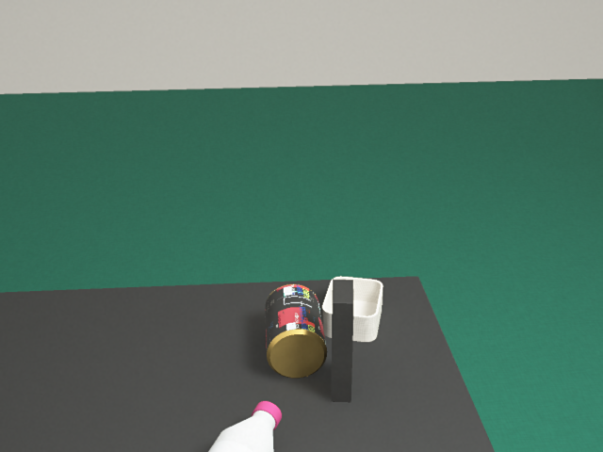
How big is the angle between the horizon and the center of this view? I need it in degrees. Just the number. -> 26
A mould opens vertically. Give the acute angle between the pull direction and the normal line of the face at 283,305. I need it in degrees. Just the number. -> 22
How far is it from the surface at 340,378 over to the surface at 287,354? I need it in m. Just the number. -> 0.07
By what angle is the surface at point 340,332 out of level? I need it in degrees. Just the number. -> 90
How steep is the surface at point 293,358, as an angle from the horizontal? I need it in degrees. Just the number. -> 90
